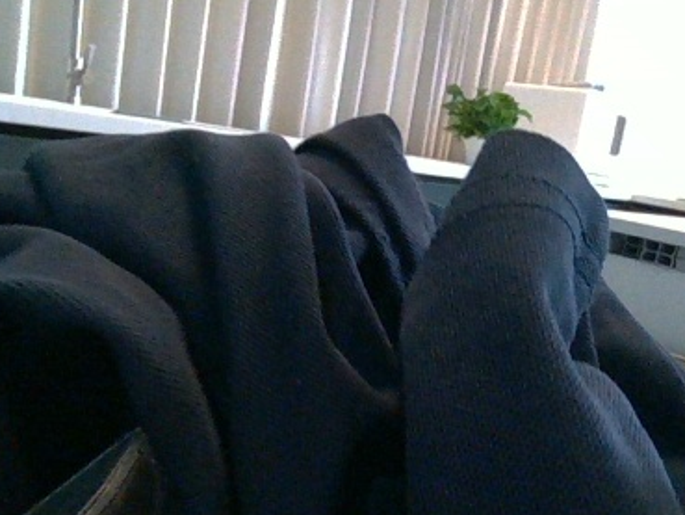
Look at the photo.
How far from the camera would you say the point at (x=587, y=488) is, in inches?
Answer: About 3.4 inches from the camera.
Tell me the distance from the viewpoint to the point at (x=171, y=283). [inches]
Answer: Depth: 4.7 inches.
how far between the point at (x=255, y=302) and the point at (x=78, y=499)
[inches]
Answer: Around 1.7 inches.
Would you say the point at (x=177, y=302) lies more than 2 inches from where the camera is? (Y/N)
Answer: Y.
